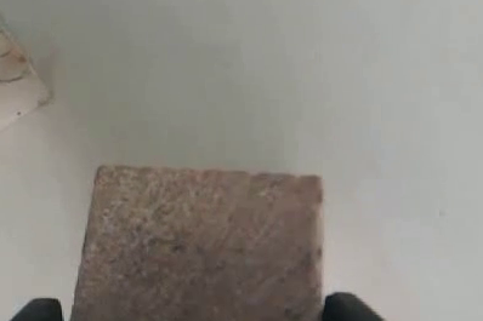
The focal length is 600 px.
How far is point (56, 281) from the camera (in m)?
0.179
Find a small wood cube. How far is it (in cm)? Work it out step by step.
Position in the image: (199, 301)
Edge pixels: (76, 290), (321, 304)
Size in pixels = √((321 - 76)² + (304 - 290)²) = 245 px
True size ≈ 4.5 cm
Distance = focal length × true size / size in pixels = 600 × 4.5 / 245 = 11.0 cm
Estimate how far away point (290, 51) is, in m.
0.196
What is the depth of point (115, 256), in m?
0.114
